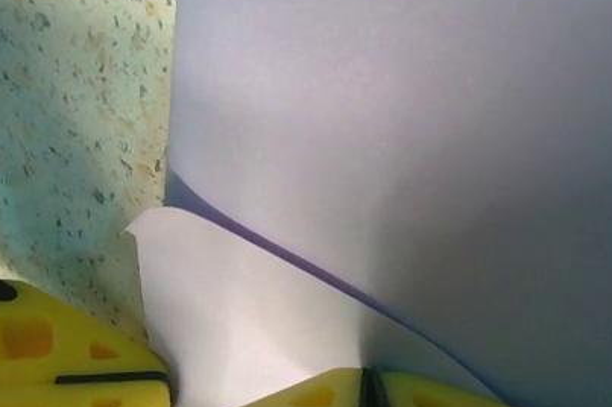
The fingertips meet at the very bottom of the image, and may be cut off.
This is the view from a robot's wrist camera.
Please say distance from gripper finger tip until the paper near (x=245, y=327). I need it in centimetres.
2.8 centimetres
